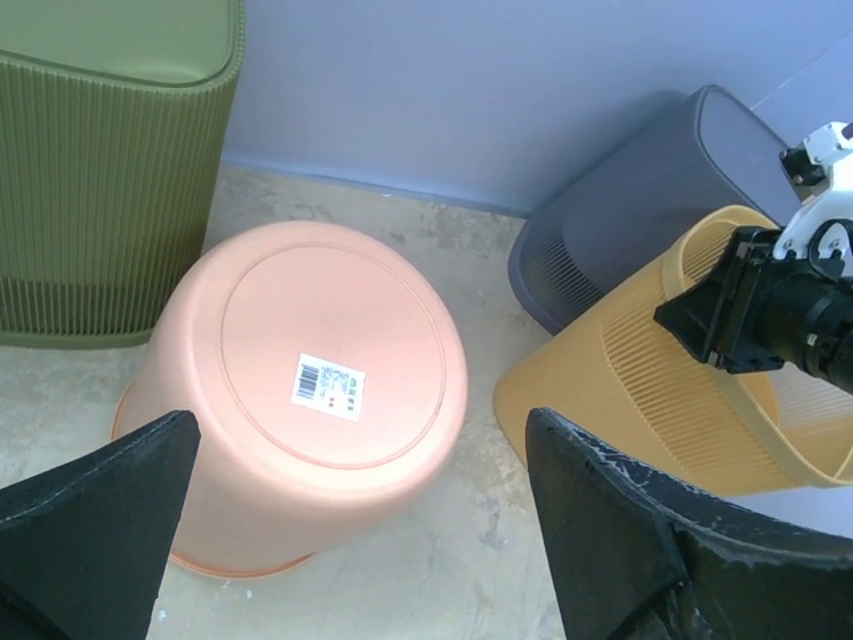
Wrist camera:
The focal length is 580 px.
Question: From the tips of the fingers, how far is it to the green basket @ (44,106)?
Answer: 10.7 in

